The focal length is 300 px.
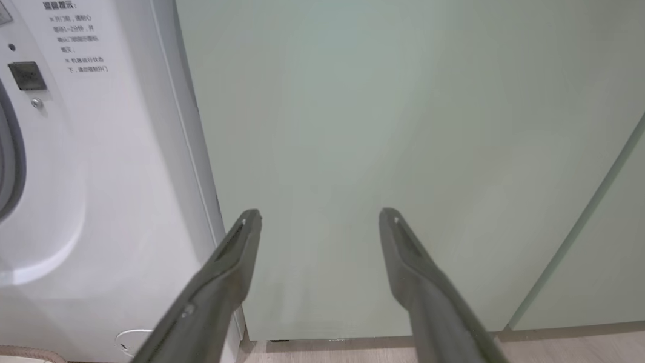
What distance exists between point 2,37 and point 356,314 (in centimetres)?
48.7

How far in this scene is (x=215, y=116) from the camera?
0.260 metres

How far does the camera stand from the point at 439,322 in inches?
2.63

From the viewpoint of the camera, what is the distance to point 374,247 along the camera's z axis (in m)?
0.361

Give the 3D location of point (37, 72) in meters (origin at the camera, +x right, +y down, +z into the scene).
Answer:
(-0.234, -0.090, 0.235)

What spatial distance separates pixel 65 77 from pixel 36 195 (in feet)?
0.544

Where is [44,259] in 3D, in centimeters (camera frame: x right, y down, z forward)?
(-34.2, 9.6, 34.5)

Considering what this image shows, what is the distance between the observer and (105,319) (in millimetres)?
397

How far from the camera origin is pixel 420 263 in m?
0.084

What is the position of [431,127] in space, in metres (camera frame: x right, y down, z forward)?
(0.101, -0.050, 0.278)

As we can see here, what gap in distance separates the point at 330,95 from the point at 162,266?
273mm

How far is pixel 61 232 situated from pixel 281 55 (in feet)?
1.054

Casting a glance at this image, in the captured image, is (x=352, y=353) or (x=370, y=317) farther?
(x=352, y=353)

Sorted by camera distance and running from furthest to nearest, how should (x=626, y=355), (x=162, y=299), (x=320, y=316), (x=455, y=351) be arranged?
(x=626, y=355) > (x=320, y=316) > (x=162, y=299) > (x=455, y=351)

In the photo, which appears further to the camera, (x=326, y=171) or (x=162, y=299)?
(x=162, y=299)

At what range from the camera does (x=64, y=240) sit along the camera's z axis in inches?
12.94

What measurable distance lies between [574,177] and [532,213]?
0.185ft

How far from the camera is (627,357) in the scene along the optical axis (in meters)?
0.534

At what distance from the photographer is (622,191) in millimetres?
334

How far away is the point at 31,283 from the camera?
1.147ft

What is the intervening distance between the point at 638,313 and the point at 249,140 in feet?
2.317

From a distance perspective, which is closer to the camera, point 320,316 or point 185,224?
point 185,224

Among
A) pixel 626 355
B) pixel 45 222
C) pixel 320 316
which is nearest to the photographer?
pixel 45 222
